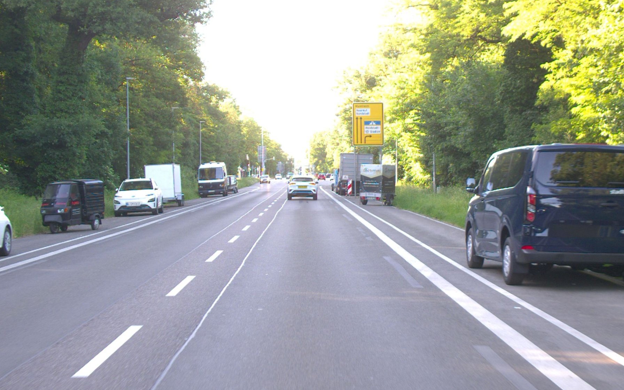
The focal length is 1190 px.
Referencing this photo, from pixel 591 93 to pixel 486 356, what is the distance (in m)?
33.0

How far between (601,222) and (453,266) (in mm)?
4862

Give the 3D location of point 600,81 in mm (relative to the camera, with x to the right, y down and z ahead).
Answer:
(9771, -3806, 40309)

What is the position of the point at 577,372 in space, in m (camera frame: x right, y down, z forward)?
(2.14, 1.41, 9.58)

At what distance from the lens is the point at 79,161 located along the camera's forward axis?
63.7 meters

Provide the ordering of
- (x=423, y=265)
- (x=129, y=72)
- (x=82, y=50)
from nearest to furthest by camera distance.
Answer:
(x=423, y=265) < (x=82, y=50) < (x=129, y=72)

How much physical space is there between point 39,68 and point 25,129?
11.4 feet

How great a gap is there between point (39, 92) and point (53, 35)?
740cm

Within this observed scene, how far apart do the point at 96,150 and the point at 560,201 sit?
50.7m

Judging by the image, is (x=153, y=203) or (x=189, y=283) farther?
(x=153, y=203)

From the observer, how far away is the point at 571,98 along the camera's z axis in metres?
45.8

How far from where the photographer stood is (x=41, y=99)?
66.2 meters

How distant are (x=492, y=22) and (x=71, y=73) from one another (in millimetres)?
24810

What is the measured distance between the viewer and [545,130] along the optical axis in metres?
54.2

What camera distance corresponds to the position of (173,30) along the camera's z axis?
6317 cm

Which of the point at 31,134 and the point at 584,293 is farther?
the point at 31,134

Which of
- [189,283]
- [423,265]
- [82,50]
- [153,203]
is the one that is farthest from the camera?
[82,50]

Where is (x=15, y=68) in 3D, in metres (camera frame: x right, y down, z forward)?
(-16.06, -6.81, 64.48)

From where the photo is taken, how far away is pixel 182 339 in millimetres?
11074

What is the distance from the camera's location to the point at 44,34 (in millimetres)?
66004

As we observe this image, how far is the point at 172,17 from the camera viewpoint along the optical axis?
63117mm

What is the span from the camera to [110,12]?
57.5 meters

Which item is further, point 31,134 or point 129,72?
point 129,72
